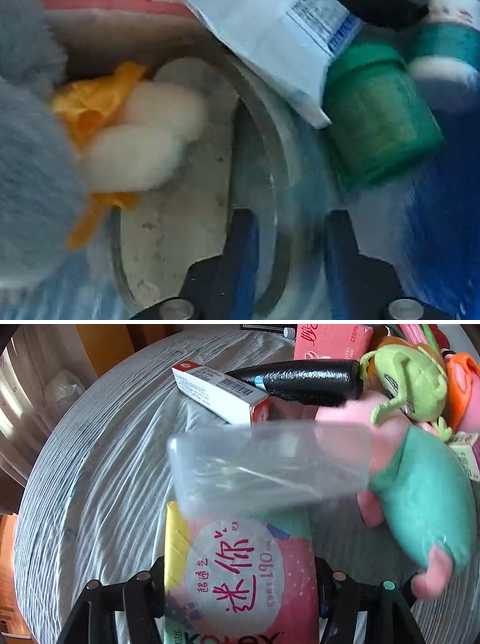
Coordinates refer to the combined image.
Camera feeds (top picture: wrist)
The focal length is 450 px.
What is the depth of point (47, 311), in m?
0.155
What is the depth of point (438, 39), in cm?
16.5
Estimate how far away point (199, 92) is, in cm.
14.9
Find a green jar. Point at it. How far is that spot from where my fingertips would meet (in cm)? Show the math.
Where the fingertips would meet: pixel (295, 231), depth ≈ 12.9 cm
Green jar: pixel (380, 111), depth ≈ 14.6 cm
Ahead = object depth - fingertip depth = 14.6 - 12.9 = 1.7 cm
Right of the fingertips ≈ 2.8 cm
Down from the fingertips ≈ -3.5 cm
Straight-line distance = √(ahead² + right² + down²) = √(1.7² + 2.8² + (-3.5)²) = 4.8 cm
